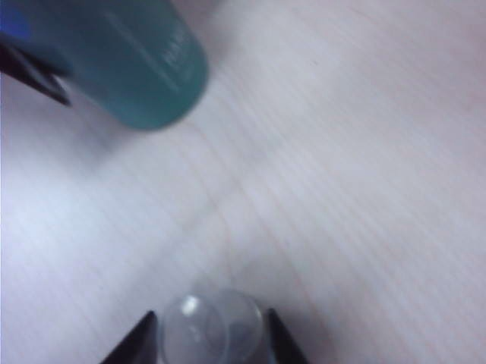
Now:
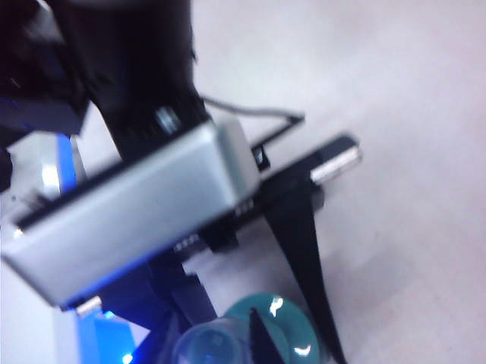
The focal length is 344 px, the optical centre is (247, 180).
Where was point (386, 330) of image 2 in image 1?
[238, 72]
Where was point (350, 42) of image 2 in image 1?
out of view
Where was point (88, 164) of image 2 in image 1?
out of view
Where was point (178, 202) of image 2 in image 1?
out of view
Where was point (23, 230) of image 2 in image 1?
out of view
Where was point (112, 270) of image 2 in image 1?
out of view
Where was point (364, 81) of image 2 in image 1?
out of view
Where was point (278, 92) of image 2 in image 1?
out of view
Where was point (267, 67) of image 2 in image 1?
out of view
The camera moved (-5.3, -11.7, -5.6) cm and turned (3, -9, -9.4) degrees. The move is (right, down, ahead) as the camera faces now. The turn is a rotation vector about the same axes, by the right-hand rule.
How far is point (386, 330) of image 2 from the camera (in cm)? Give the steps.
Same point in image 1: (238, 72)
Lens distortion: small
With the camera's turn undone = (238, 72) rotated by (-3, 9, 9.4) degrees = (308, 95)
Shift in y = 95 - 330 = -235 px
Pixels from centre = 95 - 180 = -85 px
Depth = (focal length * move down - pixels from centre * move ahead) / shift = (344 * (-11.7) - (-85) * (-5.6)) / (-235) = (-4024.8 - 476) / (-235) = -4500.8 / (-235) = 19.2 cm
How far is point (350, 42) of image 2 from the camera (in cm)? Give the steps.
Same point in image 1: out of view, so can't triangulate
Depth by eye ≈ 28.0 cm
